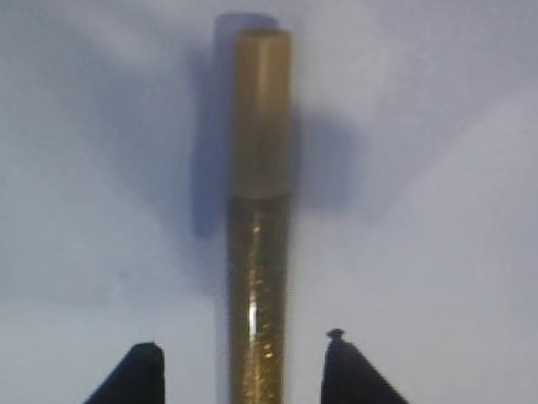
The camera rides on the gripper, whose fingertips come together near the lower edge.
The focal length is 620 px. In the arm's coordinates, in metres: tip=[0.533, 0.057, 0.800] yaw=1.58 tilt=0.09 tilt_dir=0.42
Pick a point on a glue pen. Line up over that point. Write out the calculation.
Glue pen: pixel (258, 296)
Going straight down, the gripper lands at: (240, 317)
Error right in the image: about 0.004 m
Error up in the image: about 0.005 m
Image right, in the arm's axes = (cos(yaw), sin(yaw)) = (cos(1.58), sin(1.58)) = (-0.009, 1.000)
Image up, in the arm's axes = (-sin(yaw), cos(yaw)) = (-1.000, -0.009)
Move = error right * image right + error up * image up = 0.004 * (-0.009, 1.000) + 0.005 * (-1.000, -0.009) = (-0.005, 0.004) m
Target = tip + move = (0.533, 0.057) + (-0.005, 0.004) = (0.528, 0.061) m
Length of the move = sqrt((-0.005)^2 + 0.004^2) = 0.006 m
Lined up before the move (within 0.02 m)? 0.006 < 0.02, so yes
